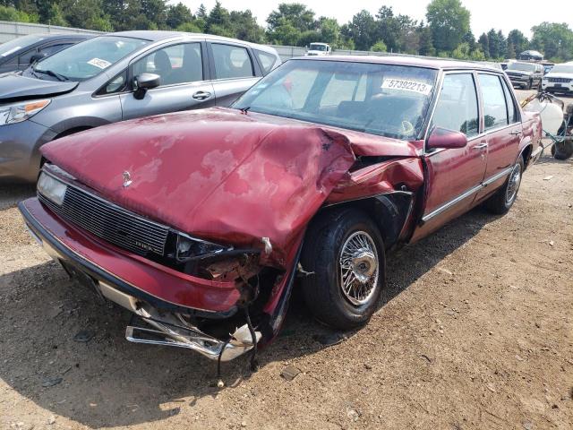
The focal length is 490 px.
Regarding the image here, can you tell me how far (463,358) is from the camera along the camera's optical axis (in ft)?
10.0

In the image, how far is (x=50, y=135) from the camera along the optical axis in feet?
16.0

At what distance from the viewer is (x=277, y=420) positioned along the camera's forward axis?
243 cm

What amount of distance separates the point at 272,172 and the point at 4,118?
356 cm

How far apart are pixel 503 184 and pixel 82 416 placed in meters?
4.89

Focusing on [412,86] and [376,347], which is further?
[412,86]

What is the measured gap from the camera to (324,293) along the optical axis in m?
2.87

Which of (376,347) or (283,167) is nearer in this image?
(283,167)

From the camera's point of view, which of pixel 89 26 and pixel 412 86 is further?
pixel 89 26

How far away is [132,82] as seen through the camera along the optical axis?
5.47 meters

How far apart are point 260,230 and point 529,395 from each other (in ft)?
6.06

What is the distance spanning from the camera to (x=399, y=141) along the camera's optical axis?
11.1 feet

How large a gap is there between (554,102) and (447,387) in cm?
762

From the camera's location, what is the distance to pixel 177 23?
6272 cm

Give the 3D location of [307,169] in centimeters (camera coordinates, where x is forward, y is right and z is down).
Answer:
(263, 11, -24)

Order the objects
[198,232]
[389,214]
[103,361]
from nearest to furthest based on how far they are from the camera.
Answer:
[198,232]
[103,361]
[389,214]

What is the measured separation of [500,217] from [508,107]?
135 centimetres

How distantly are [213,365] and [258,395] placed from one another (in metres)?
0.36

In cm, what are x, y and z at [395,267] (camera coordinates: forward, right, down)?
(422, 94, 45)

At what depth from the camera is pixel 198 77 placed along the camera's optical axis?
20.3ft

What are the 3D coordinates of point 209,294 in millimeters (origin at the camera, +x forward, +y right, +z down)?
(2330, -372, 380)

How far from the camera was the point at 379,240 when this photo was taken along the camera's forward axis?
3.27 m

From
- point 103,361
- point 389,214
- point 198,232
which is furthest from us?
point 389,214
